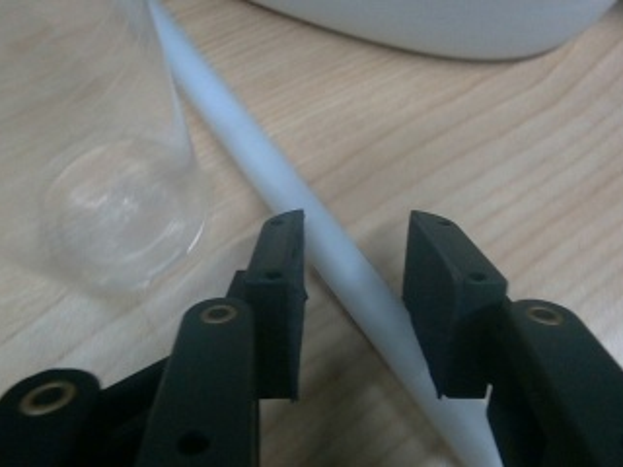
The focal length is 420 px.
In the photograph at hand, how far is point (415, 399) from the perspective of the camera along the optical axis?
10.0 centimetres

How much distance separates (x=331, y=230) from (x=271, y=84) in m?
0.058

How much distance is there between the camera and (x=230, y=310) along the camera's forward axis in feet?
0.227

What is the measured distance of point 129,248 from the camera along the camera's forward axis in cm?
9.9

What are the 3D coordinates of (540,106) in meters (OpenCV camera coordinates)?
(0.072, -0.040, 0.132)

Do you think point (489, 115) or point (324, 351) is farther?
point (489, 115)

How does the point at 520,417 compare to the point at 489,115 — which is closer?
the point at 520,417

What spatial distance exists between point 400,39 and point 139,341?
11.8 centimetres

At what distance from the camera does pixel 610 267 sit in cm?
11.2

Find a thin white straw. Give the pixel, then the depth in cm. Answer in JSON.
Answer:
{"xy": [226, 125], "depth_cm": 12.2}

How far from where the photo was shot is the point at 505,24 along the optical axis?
123mm

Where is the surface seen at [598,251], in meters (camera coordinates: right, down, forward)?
(0.078, 0.005, 0.114)

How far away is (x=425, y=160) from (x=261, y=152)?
0.048 meters

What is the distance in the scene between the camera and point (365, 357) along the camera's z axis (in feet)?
0.342

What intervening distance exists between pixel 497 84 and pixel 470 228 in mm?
53

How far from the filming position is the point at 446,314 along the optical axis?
73 millimetres

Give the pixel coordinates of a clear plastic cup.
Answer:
(123, 209)

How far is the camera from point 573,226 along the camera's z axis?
0.116m

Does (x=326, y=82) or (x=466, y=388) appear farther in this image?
(x=326, y=82)
